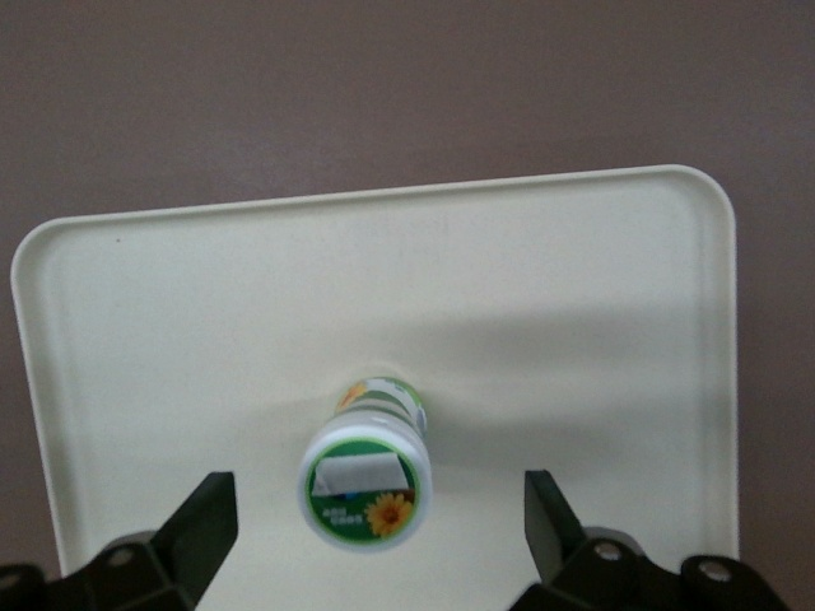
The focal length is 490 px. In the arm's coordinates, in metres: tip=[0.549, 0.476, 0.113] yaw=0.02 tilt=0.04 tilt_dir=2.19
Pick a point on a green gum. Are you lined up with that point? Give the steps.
Green gum: pixel (367, 475)
Where the gripper would land: (391, 432)
Error right in the picture ≈ -0.009 m
Error up in the picture ≈ -0.016 m
Picture right, in the arm's axes = (cos(yaw), sin(yaw)) = (cos(0.02), sin(0.02)) = (1.000, 0.020)
Picture up, in the arm's axes = (-sin(yaw), cos(yaw)) = (-0.020, 1.000)
Move = error right × picture right + error up × picture up = -0.009 × (1.000, 0.020) + (-0.016) × (-0.020, 1.000) = (-0.009, -0.016) m
Target = tip + move = (0.549, 0.476) + (-0.009, -0.016) = (0.540, 0.460) m
Distance to move = √((-0.009)² + (-0.016)²) = 0.018 m
Lined up (within 0.02 m)? 0.018 < 0.02, so yes
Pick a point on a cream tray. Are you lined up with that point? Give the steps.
Cream tray: pixel (572, 318)
Where the gripper would land: (391, 432)
Error right in the picture ≈ 0.095 m
Error up in the picture ≈ 0.033 m
Picture right, in the arm's axes = (cos(yaw), sin(yaw)) = (cos(0.02), sin(0.02)) = (1.000, 0.020)
Picture up, in the arm's axes = (-sin(yaw), cos(yaw)) = (-0.020, 1.000)
Move = error right × picture right + error up × picture up = 0.095 × (1.000, 0.020) + 0.033 × (-0.020, 1.000) = (0.094, 0.035) m
Target = tip + move = (0.549, 0.476) + (0.094, 0.035) = (0.643, 0.511) m
Distance to move = √(0.094² + 0.035²) = 0.100 m
Lined up (within 0.02 m)? 0.100 ≥ 0.02, so no
